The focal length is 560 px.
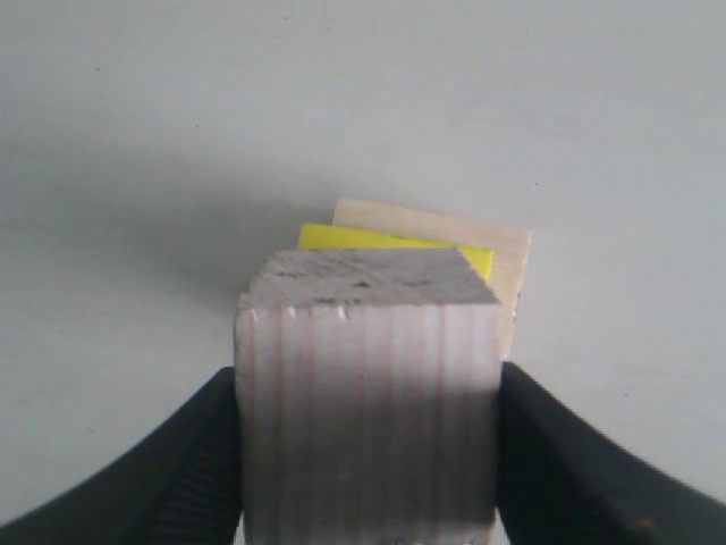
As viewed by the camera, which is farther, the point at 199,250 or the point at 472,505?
the point at 199,250

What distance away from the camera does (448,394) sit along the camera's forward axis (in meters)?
0.101

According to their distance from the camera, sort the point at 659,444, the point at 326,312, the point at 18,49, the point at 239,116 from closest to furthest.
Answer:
the point at 326,312 → the point at 659,444 → the point at 239,116 → the point at 18,49

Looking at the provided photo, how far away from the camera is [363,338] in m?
0.099

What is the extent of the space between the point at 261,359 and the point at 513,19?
26.2 cm

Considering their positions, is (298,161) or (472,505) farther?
(298,161)

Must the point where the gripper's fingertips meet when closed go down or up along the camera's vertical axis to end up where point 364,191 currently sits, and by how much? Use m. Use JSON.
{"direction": "up", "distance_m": 0.067}

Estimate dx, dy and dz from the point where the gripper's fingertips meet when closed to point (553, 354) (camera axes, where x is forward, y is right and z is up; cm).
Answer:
(17.4, 9.9, -2.1)

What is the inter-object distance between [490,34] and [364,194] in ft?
0.354

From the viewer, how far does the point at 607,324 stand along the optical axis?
11.37 inches

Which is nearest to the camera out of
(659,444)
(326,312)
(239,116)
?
(326,312)

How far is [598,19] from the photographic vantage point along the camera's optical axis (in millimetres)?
289

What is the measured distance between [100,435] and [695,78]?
1.271 ft

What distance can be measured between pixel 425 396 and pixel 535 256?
8.35 inches

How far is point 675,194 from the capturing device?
0.283m

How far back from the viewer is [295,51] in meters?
0.320

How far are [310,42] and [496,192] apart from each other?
13.5cm

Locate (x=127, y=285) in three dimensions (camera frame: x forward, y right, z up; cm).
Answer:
(34.2, -14.2, -2.1)

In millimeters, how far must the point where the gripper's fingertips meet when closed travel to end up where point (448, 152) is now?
208

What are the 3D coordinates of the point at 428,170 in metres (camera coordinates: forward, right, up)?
(0.306, 0.037, 0.044)

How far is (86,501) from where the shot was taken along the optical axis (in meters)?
0.071

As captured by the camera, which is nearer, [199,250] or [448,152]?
[448,152]

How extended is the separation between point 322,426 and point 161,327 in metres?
0.264

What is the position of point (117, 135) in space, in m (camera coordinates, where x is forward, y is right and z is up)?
(0.343, -0.148, 0.070)

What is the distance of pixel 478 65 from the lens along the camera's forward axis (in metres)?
0.301

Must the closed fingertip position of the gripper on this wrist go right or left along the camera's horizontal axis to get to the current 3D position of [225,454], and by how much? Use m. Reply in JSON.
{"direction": "left", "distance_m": 0.021}

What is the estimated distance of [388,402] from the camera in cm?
10.0
